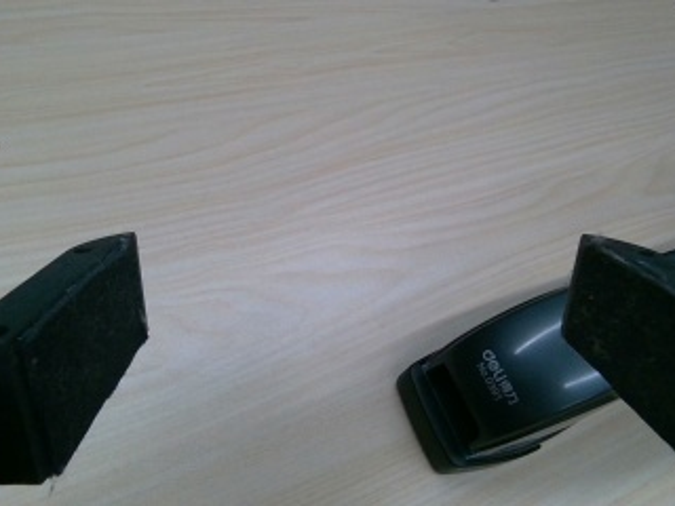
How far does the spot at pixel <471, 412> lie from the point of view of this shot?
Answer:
about 180 mm
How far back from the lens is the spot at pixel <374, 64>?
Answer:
about 358 mm
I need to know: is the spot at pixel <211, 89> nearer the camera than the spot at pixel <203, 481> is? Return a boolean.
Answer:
false
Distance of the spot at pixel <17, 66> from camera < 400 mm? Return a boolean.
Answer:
true
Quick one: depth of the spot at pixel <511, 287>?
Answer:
about 257 mm
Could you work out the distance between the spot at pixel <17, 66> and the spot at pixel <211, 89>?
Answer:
about 125 mm
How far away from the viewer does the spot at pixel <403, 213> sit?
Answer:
about 274 mm
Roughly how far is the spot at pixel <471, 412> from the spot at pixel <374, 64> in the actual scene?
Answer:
about 276 mm
